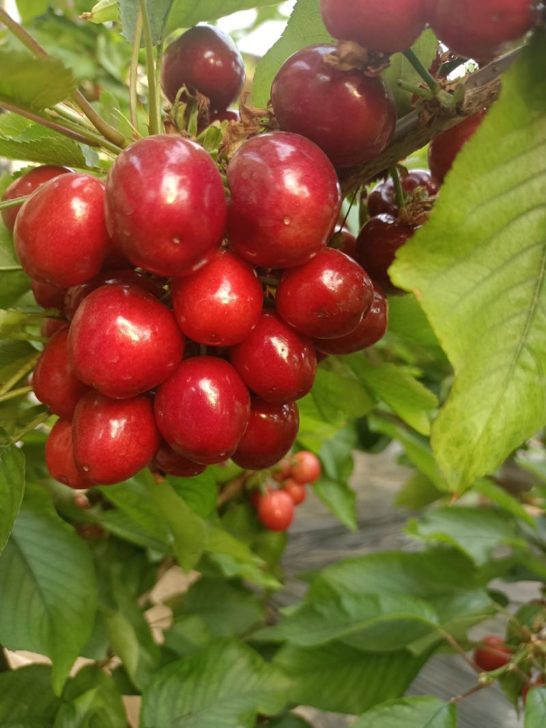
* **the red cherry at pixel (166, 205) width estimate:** 2.6 cm
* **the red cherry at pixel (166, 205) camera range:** 15.3 cm
